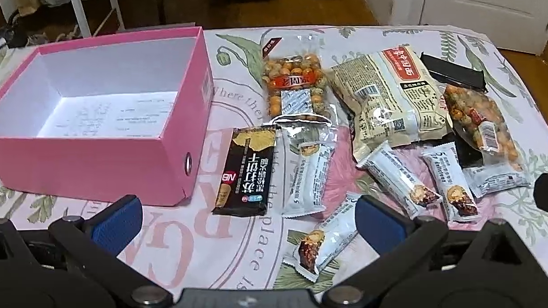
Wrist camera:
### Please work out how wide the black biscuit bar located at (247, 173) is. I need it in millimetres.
That'd be about 55 mm.

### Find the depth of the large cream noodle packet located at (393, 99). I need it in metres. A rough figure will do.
Depth: 0.39 m.

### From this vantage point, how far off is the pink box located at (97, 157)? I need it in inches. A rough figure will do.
The pink box located at (97, 157) sits about 12 in away.

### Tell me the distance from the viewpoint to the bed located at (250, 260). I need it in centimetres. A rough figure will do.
Estimated at 30 cm.

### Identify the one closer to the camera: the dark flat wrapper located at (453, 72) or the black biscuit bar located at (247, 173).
Closer: the black biscuit bar

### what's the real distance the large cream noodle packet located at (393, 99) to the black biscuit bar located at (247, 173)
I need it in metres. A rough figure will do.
Somewhere around 0.20 m.

